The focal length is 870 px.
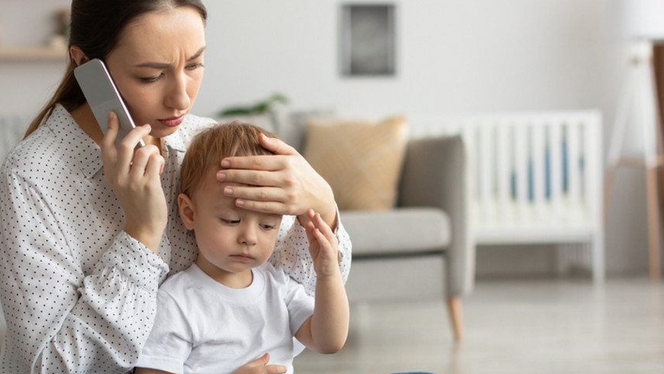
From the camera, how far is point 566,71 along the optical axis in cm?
495

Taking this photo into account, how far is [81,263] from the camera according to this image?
1050mm

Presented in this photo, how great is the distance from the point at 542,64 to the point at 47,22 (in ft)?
8.97

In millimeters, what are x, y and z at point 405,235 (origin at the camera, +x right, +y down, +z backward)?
(230, 153, -2747)

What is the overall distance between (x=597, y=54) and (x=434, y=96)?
3.09ft

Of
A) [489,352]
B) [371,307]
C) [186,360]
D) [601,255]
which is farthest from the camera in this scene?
[601,255]

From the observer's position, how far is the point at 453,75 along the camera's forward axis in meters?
4.90

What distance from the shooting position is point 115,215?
108 centimetres

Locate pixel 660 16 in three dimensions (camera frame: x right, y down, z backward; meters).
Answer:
(1.62, -0.84, -4.41)

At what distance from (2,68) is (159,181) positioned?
4.04 meters

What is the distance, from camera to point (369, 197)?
300 cm

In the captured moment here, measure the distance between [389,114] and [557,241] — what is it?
3.77 ft

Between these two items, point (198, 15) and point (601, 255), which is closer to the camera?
point (198, 15)

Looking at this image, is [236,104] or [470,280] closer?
[470,280]

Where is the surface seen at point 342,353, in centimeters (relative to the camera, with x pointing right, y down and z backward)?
(3, 52, -269)

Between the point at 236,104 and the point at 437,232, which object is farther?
the point at 236,104

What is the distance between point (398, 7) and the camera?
4873 mm

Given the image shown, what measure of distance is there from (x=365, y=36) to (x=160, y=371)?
398cm

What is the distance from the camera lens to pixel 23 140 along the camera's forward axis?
3.58ft

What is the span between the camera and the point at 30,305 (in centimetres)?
97

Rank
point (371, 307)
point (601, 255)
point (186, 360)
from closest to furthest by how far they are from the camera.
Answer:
point (186, 360), point (371, 307), point (601, 255)

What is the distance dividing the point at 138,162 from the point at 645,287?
12.2ft

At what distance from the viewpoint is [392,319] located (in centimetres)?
340
